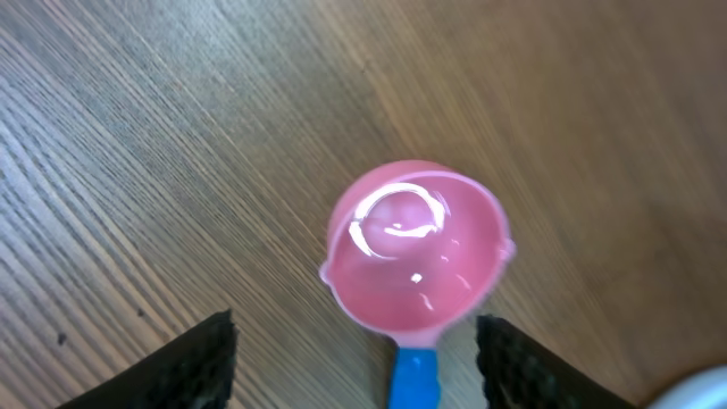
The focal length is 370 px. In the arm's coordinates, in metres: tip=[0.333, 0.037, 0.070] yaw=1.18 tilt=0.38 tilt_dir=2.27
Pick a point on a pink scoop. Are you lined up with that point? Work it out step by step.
Pink scoop: pixel (423, 248)
Spot straight below the gripper: (333, 263)
Error right in the picture ≈ 0.042 m
Error up in the picture ≈ 0.005 m
Picture right, in the arm's axes = (cos(yaw), sin(yaw)) = (cos(1.18), sin(1.18)) = (0.381, 0.925)
Picture up, in the arm's axes = (-sin(yaw), cos(yaw)) = (-0.925, 0.381)
Move = error right · picture right + error up · picture up = 0.042 · (0.381, 0.925) + 0.005 · (-0.925, 0.381) = (0.011, 0.041) m
Goal = tip + move = (0.333, 0.037) + (0.011, 0.041) = (0.344, 0.078) m
Length of the move = √(0.011² + 0.041²) = 0.042 m
Lined up (within 0.02 m)? 0.042 ≥ 0.02, so no
